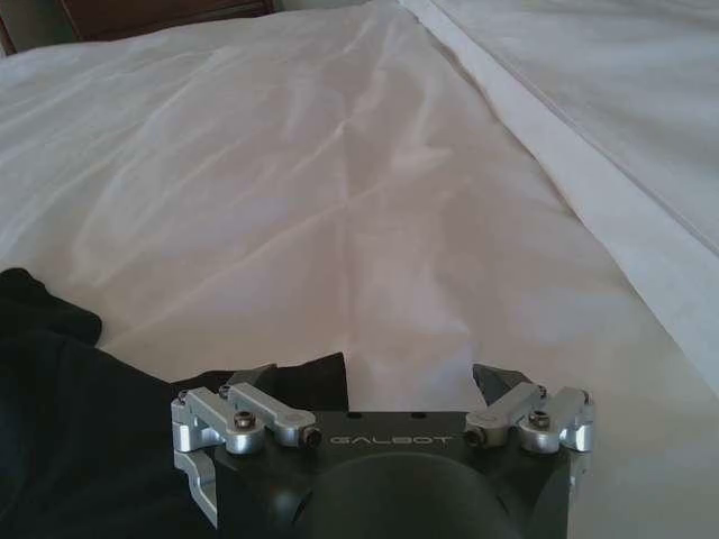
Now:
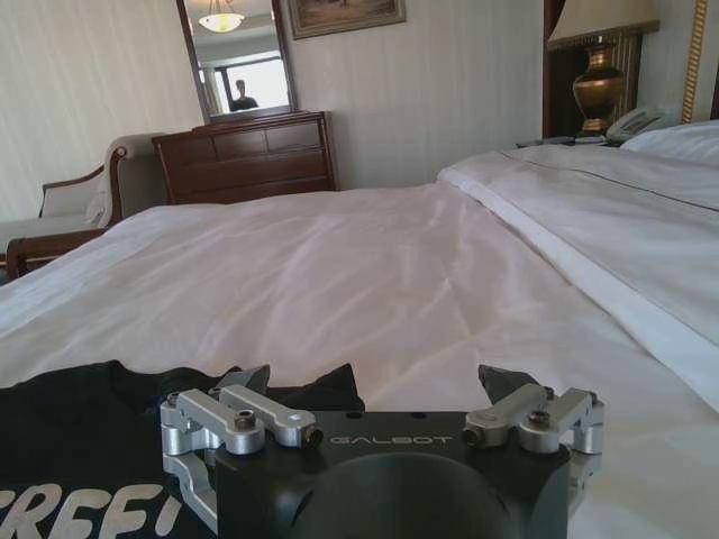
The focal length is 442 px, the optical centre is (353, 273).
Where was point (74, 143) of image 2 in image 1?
out of view
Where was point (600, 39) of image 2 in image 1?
out of view
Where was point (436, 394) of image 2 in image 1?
[273, 290]
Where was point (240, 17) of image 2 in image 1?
out of view
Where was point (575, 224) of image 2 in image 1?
[514, 31]
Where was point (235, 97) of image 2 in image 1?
out of view
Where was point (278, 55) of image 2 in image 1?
out of view
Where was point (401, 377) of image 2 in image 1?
[238, 266]
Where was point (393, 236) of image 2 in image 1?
[293, 68]
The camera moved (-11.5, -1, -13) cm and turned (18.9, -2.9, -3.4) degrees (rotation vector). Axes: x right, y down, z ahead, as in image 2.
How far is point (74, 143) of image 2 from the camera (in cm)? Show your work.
Same point in image 1: out of view, so can't triangulate
Depth by eye ~ 333.8 cm
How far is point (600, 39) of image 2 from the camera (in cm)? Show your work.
Same point in image 1: out of view, so can't triangulate
Depth by eye ~ 189.4 cm
